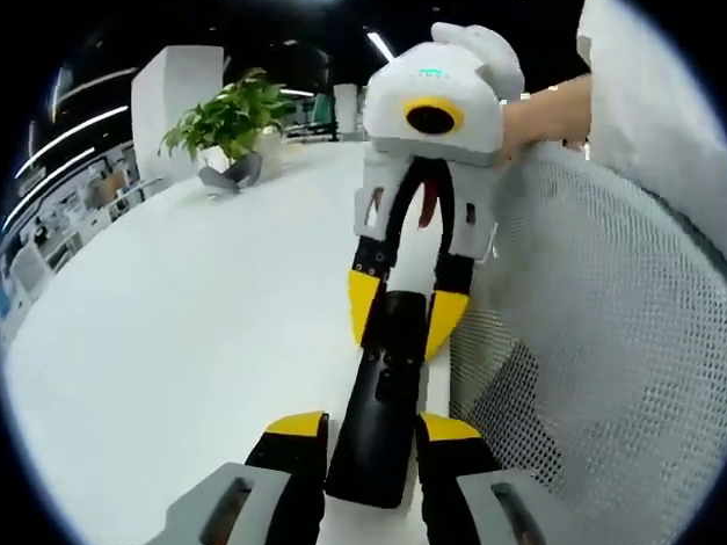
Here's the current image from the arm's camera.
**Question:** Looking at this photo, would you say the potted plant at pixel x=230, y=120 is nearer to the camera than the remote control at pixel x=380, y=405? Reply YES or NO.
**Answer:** NO

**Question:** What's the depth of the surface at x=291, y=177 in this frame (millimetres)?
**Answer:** roughly 574 mm

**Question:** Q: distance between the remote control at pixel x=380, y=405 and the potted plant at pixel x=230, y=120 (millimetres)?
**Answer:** roughly 654 mm

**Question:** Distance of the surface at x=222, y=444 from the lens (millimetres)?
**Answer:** roughly 99 mm

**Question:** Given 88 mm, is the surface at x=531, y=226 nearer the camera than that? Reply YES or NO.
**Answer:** NO

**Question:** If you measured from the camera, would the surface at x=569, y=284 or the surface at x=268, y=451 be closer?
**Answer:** the surface at x=268, y=451

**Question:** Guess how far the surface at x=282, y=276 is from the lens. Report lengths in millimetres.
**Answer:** roughly 232 mm

